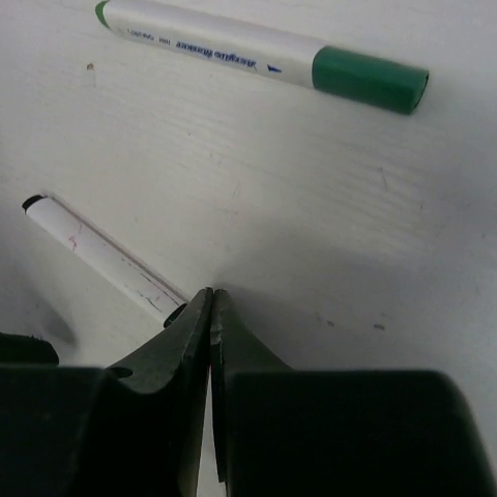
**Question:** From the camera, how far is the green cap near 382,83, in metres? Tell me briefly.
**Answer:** The green cap near 382,83 lies at roughly 0.11 m from the camera.

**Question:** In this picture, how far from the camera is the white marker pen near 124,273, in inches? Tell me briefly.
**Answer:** The estimated depth of the white marker pen near 124,273 from the camera is 7 in.

